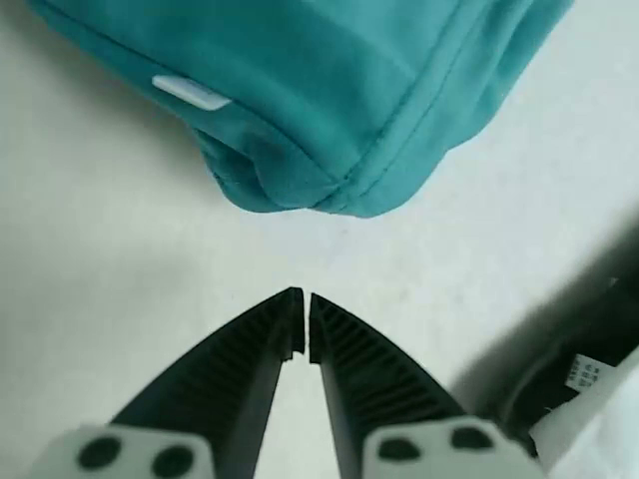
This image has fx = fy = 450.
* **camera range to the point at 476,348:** 18.6 cm
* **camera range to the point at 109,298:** 16.6 cm
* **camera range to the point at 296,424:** 18.4 cm
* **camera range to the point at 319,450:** 18.8 cm
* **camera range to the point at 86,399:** 17.3 cm
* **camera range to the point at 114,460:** 7.0 cm
